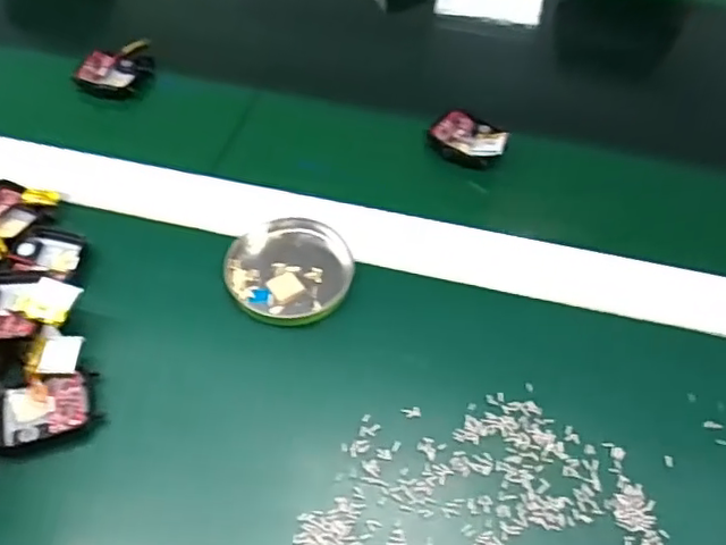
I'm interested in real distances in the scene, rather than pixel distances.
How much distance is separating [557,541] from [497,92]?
3.503ft

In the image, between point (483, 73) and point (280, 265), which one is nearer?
point (280, 265)

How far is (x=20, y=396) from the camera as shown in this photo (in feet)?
1.025

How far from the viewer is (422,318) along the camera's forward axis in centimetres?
34.9

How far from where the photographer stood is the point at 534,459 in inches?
11.85

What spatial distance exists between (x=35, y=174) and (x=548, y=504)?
13.30 inches

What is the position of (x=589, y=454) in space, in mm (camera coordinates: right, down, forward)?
(103, 83, 303)

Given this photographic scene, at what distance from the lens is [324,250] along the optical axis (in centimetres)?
37.2

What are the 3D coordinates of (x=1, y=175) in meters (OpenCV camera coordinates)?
(-0.214, -0.057, 0.392)

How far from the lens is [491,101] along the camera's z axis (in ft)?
4.085

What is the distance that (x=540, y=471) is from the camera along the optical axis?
297 mm

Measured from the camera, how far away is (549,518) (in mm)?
285

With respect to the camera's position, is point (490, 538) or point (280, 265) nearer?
point (490, 538)

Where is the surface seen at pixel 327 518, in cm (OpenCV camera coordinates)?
(-1.5, 10.5, 28.3)

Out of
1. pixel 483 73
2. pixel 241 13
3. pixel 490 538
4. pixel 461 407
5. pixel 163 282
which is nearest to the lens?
pixel 490 538

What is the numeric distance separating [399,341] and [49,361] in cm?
16.8

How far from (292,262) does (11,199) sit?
6.58 inches

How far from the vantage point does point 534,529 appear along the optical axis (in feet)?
0.927

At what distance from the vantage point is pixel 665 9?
36.79 inches

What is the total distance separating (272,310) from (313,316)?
2.2cm

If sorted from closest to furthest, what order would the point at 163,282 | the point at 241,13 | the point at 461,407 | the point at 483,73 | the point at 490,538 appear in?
1. the point at 490,538
2. the point at 461,407
3. the point at 163,282
4. the point at 483,73
5. the point at 241,13

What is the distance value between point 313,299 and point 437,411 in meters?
0.088

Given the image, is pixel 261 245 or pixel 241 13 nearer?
pixel 261 245
